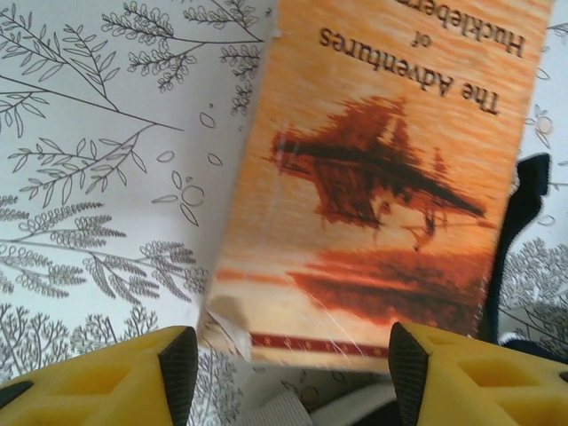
Q: does the surface at x=169, y=311 sit closer to the lens than the surface at x=280, y=353 does
A: No
Q: the depth at the small orange book seen at x=382, y=177?
A: 0.119 meters
Q: Can you tell if the surface at x=519, y=166 is more than 0.11 meters away from the camera?
A: Yes
Q: How far off is the surface at x=497, y=291 from whoever took this picture?
A: 0.135 meters
Q: If I'm looking through this camera, how far away is the surface at x=273, y=379?
A: 0.139 meters
Q: What is the true 3D distance from the small orange book seen at x=382, y=177 to the surface at x=497, y=291?
A: 0.068 meters
Q: quick q: the surface at x=152, y=67 under 0.06 meters from the cam?
A: No
